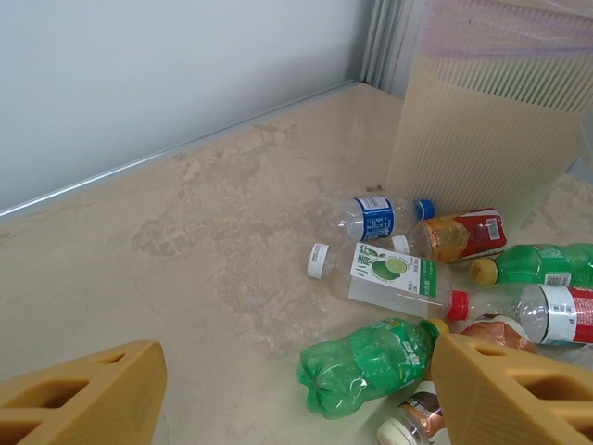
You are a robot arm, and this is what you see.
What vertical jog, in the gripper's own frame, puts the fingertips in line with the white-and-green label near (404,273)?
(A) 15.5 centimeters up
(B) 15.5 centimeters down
B
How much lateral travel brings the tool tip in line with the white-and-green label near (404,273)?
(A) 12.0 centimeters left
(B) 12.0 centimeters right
B
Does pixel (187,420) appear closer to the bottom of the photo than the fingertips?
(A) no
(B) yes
B
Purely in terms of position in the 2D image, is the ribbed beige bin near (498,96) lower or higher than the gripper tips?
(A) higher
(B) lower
A
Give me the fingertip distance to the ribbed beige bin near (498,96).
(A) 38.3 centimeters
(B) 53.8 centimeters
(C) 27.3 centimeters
A
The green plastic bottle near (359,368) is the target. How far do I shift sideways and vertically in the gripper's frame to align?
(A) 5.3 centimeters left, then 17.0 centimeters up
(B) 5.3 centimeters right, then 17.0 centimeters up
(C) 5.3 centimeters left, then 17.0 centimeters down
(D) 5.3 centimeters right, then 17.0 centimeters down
D
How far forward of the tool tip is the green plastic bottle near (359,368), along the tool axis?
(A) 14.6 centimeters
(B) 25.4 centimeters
A
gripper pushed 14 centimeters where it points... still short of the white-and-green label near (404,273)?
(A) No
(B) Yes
B
